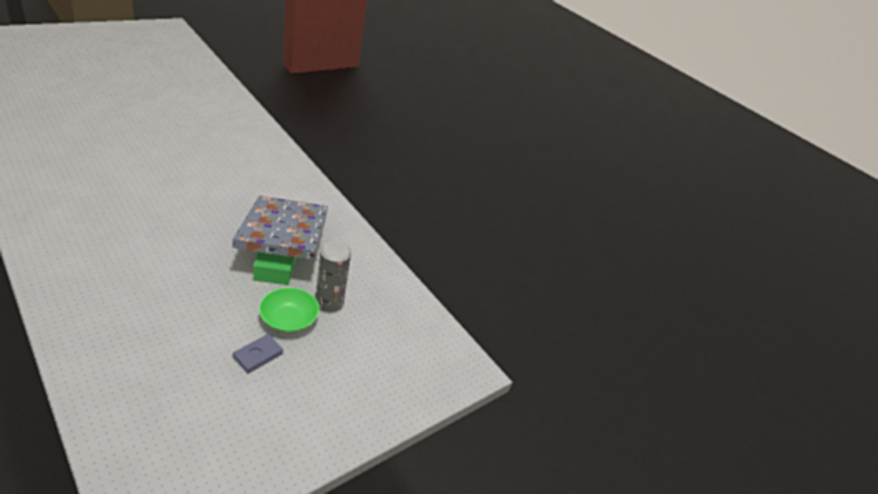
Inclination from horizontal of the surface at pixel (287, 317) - 0 deg
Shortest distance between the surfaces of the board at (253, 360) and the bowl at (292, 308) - 0.012 m
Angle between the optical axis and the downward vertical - 51 deg
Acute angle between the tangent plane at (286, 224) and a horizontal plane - 16 deg
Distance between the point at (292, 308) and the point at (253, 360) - 0.141 m
